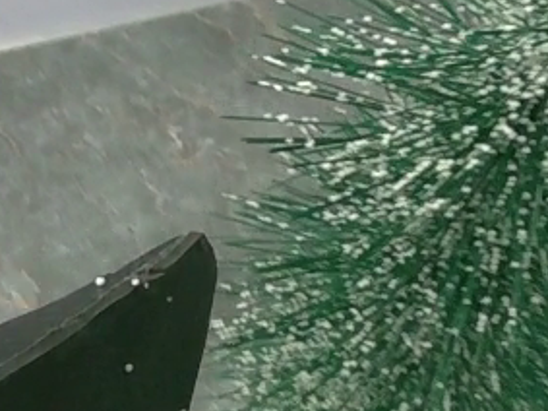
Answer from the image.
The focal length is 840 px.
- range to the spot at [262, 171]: 550 millimeters
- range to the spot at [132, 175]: 557 millimeters
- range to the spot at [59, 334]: 105 millimeters
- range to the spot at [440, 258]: 152 millimeters
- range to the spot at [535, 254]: 146 millimeters
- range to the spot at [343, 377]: 181 millimeters
